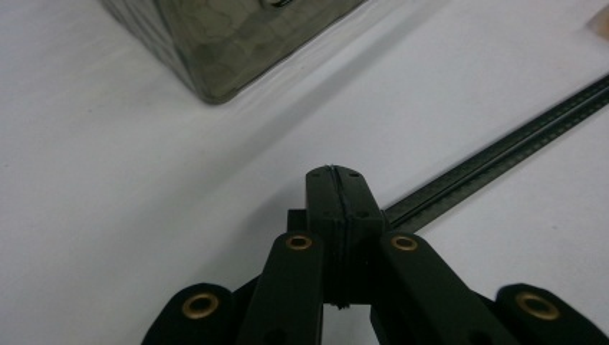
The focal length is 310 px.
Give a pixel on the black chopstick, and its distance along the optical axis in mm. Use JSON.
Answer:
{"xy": [499, 144], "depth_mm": 134}

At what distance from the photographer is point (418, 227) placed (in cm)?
10.7

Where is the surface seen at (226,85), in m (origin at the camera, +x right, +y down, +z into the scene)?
(-0.034, -0.038, 0.135)

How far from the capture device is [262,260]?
114 mm

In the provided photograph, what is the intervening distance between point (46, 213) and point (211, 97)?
0.260 ft

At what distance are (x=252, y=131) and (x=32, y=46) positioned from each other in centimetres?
12.4

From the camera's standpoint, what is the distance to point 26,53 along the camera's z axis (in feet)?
0.506

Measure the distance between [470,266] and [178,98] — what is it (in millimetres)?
140

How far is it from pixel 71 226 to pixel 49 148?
0.129 ft

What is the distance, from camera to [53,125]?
13.7 centimetres

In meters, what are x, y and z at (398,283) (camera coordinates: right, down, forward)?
(0.017, 0.020, 0.057)

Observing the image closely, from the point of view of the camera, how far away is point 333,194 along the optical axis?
3.21 inches

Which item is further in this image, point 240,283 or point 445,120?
point 445,120

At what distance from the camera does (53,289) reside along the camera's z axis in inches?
4.30

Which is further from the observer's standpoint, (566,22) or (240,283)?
(566,22)

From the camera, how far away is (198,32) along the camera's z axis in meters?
0.106

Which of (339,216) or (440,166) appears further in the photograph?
(440,166)

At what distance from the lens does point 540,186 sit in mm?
127
